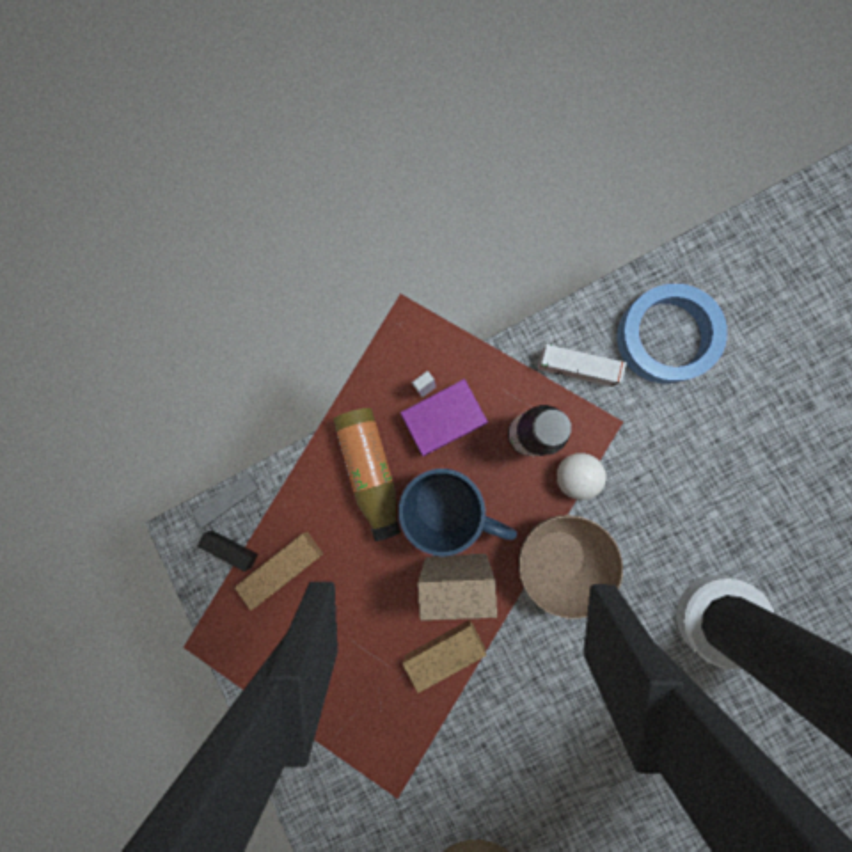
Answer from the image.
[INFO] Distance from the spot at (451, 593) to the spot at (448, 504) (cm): 12.0 cm
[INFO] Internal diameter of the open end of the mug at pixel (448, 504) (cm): 7.4 cm
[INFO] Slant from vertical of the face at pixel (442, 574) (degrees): 1 degree
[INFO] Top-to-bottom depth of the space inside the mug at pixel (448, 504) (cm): 7.8 cm
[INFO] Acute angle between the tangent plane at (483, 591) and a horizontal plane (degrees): 0 degrees
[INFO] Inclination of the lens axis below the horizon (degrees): 85 degrees
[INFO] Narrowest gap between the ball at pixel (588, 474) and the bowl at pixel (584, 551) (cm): 1.8 cm
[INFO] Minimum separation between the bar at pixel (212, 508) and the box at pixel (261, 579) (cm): 7.4 cm
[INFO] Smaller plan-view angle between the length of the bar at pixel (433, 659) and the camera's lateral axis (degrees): 29 degrees
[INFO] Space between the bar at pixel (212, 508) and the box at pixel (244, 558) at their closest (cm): 0.8 cm
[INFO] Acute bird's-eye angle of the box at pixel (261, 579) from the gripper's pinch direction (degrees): 39 degrees
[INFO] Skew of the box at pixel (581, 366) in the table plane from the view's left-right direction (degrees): 14 degrees
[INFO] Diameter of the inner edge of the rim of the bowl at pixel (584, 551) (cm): 9.7 cm
